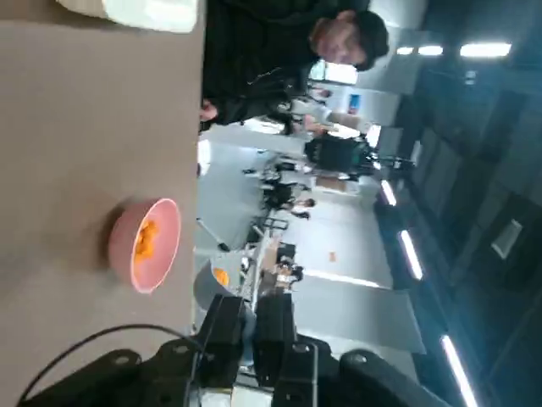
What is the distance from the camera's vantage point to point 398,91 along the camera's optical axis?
27.151ft

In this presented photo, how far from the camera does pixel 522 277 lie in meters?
3.572

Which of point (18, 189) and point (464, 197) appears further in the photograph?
point (464, 197)

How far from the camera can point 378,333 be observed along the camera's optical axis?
19.462 feet

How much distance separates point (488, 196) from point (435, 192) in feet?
5.563

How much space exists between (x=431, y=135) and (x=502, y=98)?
2268 mm

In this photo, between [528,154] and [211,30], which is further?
[528,154]

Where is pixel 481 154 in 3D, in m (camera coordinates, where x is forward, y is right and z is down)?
(5.047, 3.228, -0.811)

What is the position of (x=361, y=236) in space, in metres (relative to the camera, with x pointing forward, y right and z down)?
(8.061, 2.153, 0.717)

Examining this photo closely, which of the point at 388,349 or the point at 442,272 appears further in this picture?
the point at 388,349

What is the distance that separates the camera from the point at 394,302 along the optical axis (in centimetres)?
658.0

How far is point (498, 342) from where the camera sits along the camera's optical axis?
3705mm

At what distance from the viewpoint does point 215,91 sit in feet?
3.870

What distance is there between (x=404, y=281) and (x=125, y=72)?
7369 mm

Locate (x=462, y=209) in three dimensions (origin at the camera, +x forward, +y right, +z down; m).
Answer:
(5.158, 2.998, 0.045)

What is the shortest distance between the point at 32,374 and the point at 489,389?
15.514 ft

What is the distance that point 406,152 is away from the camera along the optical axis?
850.8cm

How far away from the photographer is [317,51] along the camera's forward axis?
1261mm

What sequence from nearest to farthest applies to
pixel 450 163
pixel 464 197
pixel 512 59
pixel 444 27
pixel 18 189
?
pixel 18 189 → pixel 512 59 → pixel 464 197 → pixel 450 163 → pixel 444 27

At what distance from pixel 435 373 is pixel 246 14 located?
5.924 metres

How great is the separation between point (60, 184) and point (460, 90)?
7.361 meters

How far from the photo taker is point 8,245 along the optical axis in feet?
0.945

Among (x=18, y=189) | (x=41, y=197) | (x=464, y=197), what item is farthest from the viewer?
(x=464, y=197)
